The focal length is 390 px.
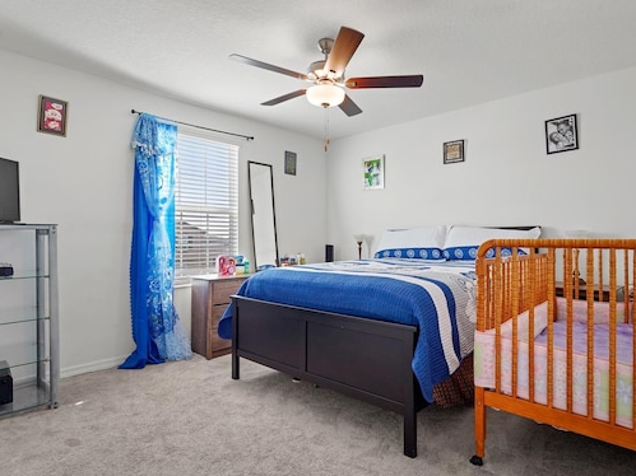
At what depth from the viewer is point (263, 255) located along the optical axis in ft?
14.9

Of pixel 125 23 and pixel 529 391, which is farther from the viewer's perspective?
pixel 125 23

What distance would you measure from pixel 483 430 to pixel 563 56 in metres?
2.74

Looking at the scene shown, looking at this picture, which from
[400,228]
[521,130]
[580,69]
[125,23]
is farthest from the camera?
[400,228]

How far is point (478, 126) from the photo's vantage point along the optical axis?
3.92 m

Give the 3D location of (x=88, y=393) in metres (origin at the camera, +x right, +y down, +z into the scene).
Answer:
(-1.56, 1.07, 2.74)

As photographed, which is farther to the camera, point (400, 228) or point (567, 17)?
point (400, 228)

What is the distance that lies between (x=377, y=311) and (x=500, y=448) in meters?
0.89

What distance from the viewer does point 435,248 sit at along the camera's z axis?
3786mm

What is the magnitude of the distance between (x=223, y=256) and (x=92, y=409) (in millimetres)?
1915

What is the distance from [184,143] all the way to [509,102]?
3.22 m

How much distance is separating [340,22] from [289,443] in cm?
246

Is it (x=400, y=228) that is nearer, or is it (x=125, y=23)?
(x=125, y=23)

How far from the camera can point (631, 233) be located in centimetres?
297

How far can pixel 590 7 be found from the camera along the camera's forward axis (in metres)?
2.23

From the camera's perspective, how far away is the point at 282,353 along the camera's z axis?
2555 mm

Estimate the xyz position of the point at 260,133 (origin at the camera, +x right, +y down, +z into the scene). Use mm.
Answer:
(-650, -1214, 4600)

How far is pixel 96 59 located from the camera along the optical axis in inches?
120

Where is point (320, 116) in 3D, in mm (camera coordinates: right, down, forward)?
(40, -1337, 4336)

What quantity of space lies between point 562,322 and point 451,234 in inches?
68.3

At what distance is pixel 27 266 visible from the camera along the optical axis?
2992mm

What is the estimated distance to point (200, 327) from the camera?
12.1 feet

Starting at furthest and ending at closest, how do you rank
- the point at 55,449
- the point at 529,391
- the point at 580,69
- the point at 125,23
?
the point at 580,69 → the point at 125,23 → the point at 55,449 → the point at 529,391
